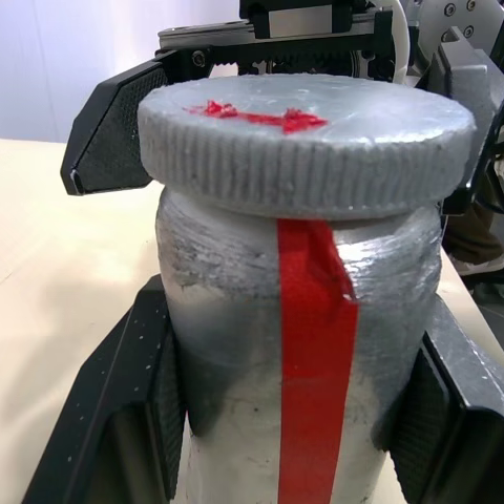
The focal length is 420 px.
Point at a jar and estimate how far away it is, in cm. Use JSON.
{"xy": [290, 345], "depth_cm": 5.7}
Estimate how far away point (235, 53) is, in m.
0.120
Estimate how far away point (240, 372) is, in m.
0.061
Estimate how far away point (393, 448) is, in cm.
7.4
